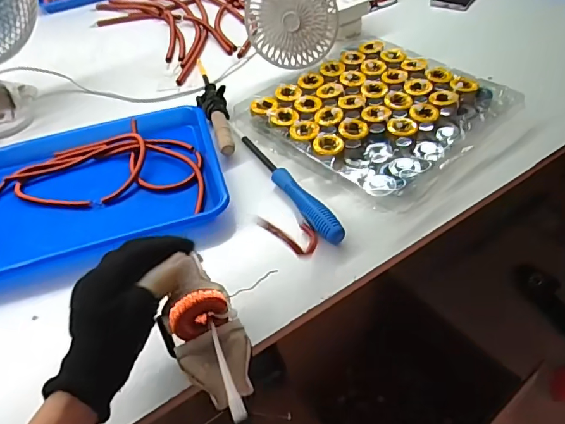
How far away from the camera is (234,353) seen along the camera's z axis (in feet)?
1.150

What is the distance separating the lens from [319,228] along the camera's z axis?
0.517 metres

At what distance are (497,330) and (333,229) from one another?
42.17 inches

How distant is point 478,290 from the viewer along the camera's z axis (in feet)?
4.840

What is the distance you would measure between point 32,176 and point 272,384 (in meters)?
0.527

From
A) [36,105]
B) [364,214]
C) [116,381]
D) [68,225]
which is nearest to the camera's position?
[116,381]

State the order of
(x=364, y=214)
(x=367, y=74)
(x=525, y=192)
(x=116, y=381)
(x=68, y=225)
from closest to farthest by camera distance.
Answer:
1. (x=116, y=381)
2. (x=364, y=214)
3. (x=68, y=225)
4. (x=367, y=74)
5. (x=525, y=192)

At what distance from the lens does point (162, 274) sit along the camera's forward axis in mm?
380

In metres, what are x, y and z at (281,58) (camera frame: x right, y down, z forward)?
(0.000, -0.254, 0.765)

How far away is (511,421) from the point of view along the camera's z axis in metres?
0.995

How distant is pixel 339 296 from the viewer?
480 mm

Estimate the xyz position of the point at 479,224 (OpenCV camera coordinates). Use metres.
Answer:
(0.642, 0.040, 1.457)

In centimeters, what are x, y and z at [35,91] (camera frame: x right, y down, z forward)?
(-43.4, -21.3, 84.7)

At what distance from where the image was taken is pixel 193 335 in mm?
351

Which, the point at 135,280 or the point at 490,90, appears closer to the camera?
the point at 135,280

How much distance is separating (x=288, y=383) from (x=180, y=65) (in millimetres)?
616

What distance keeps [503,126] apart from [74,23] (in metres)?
0.916

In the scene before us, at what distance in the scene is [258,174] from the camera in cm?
62.2

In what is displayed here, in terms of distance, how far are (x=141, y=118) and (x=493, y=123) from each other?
503 mm

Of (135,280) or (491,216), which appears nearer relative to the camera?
(135,280)

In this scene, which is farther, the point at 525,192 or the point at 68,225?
the point at 525,192

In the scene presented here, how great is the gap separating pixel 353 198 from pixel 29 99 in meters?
0.605

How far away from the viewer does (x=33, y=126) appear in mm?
767
